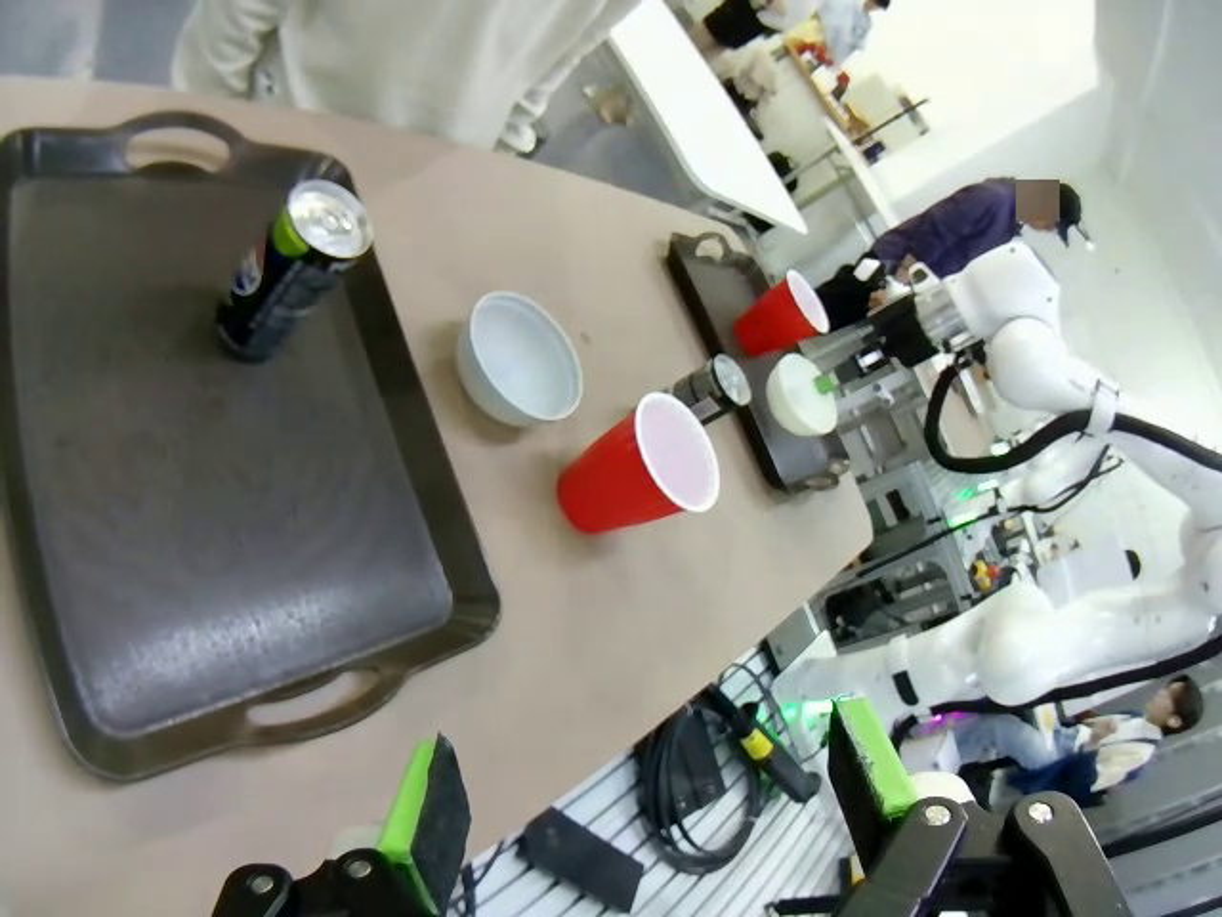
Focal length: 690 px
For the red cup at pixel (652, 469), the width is 7.9 cm.
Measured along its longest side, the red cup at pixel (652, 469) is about 12.5 cm.
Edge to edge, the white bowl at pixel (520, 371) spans 10.9 cm.
